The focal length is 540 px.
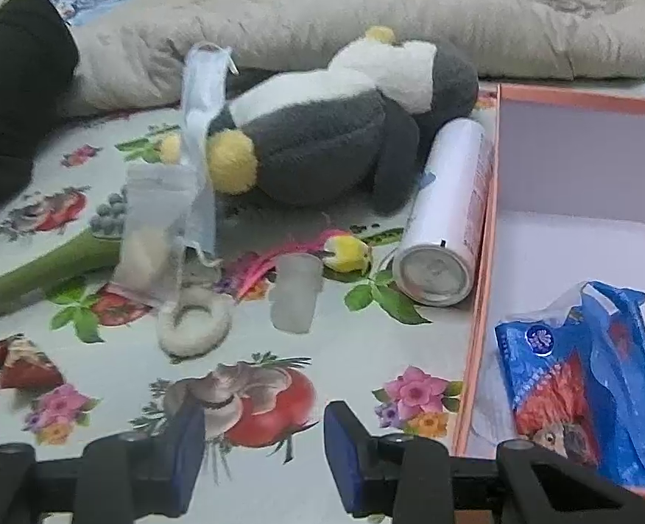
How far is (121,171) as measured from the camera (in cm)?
60.6

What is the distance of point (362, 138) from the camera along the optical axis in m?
0.444

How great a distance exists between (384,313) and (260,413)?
12.0 cm

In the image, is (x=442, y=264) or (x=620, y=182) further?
(x=620, y=182)

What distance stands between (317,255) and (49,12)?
537 millimetres

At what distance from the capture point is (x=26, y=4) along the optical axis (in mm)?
617

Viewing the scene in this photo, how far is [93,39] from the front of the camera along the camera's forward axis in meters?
0.805

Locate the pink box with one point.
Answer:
[483,285]

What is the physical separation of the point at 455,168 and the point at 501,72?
0.308 meters

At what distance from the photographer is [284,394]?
0.354 metres

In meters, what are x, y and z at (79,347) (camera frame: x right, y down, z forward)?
(-0.194, 0.068, 0.407)

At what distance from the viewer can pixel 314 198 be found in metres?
0.456

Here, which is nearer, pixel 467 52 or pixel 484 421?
pixel 484 421

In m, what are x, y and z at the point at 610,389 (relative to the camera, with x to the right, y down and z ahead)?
(0.147, 0.062, 0.246)

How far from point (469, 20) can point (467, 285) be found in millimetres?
429

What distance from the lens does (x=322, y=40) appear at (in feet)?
2.200

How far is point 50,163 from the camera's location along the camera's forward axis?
65.9cm

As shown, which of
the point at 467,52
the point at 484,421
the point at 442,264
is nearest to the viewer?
the point at 484,421
